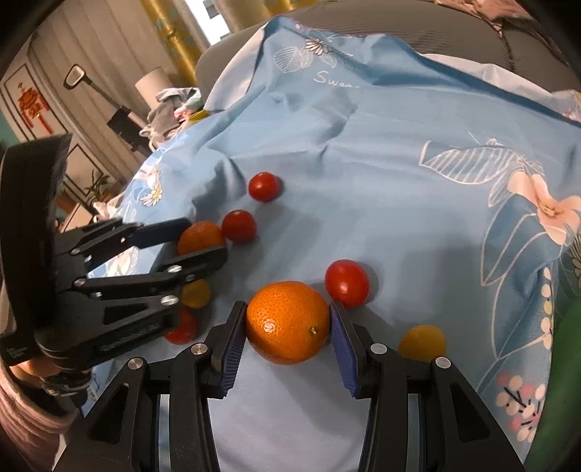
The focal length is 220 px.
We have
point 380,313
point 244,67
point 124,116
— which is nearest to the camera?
point 380,313

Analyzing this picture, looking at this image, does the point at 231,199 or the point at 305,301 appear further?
the point at 231,199

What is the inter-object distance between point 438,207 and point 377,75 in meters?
0.32

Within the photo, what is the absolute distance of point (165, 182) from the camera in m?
0.28

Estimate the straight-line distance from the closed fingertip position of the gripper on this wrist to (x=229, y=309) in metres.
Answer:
0.05

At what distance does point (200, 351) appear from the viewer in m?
0.07

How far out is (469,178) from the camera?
0.410 ft

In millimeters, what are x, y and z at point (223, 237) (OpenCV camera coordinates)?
(-54, -9, 179)

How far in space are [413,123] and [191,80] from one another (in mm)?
1117

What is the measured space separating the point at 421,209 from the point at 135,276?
0.629ft

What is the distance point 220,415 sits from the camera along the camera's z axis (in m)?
0.11

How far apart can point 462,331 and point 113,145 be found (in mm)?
2239

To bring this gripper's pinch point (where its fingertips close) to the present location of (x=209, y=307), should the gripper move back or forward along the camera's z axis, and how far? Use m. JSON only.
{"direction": "forward", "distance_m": 0.034}

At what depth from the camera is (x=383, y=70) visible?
0.27 metres

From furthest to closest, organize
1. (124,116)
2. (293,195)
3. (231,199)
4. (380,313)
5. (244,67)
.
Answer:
(124,116) → (244,67) → (231,199) → (293,195) → (380,313)

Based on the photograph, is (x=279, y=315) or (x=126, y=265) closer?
(x=279, y=315)

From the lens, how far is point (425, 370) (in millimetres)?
64

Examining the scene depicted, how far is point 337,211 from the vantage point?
17.2 centimetres

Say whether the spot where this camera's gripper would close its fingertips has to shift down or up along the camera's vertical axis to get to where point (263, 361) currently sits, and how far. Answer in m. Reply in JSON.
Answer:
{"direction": "down", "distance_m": 0.034}

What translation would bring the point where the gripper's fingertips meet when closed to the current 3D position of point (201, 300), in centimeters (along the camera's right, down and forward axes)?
(-6.7, 0.2, 2.6)

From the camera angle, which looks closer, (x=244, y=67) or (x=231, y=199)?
(x=231, y=199)

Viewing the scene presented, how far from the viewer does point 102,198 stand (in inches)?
64.41

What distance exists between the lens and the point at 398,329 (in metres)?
0.11

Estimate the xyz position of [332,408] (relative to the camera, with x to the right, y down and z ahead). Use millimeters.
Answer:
(23, 87, 99)

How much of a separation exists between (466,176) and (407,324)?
0.12 metres

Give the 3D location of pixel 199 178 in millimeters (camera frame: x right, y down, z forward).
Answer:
(-97, -77, 221)

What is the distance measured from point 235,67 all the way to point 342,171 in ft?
1.40
